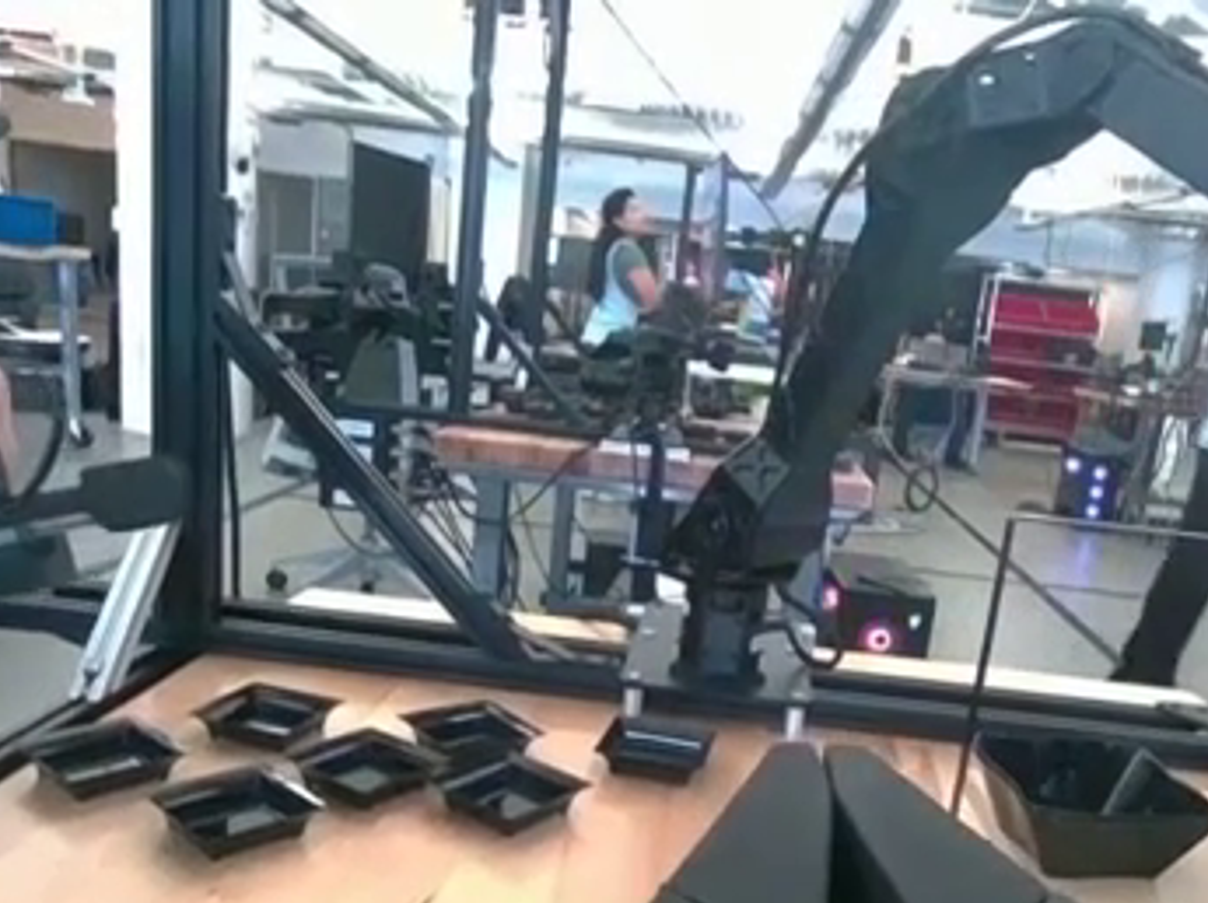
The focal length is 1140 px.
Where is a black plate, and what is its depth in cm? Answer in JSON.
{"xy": [365, 768], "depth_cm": 58.1}
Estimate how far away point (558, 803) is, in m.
0.568
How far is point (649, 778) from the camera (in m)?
0.623
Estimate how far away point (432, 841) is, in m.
0.523
